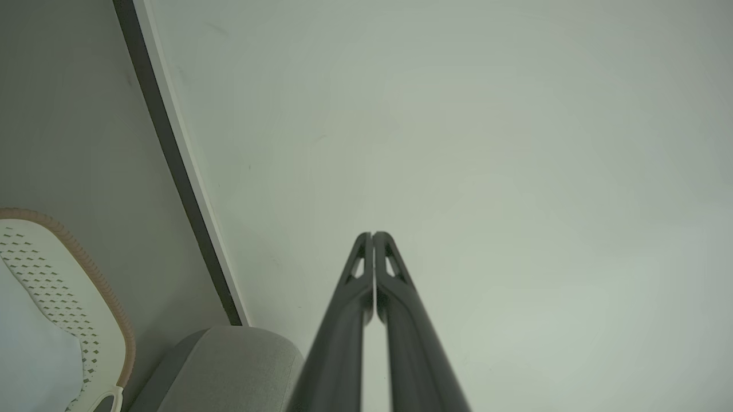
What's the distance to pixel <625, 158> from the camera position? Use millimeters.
Approximately 615 millimeters.
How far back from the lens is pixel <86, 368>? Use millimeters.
The camera is 384 millimeters from pixel <86, 368>.
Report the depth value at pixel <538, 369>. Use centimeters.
Approximately 105.3 centimeters.
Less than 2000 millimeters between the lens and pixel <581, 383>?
yes
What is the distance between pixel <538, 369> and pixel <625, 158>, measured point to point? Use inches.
About 33.3 inches apart.
